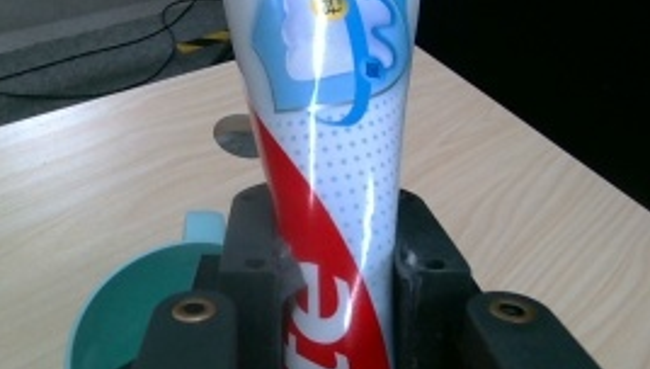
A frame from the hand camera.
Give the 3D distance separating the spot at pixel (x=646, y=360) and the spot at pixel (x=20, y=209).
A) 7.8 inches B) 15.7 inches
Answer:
B
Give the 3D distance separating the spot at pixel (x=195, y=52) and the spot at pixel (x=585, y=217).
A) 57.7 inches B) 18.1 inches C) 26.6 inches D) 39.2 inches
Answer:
A
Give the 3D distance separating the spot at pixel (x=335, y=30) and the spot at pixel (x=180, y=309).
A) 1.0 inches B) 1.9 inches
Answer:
B
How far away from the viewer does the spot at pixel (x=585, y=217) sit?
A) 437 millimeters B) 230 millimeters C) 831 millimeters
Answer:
A
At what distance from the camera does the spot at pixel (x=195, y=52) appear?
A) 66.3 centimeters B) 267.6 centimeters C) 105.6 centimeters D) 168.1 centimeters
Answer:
D
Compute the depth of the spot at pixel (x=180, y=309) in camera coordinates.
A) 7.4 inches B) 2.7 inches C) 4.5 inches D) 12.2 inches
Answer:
B
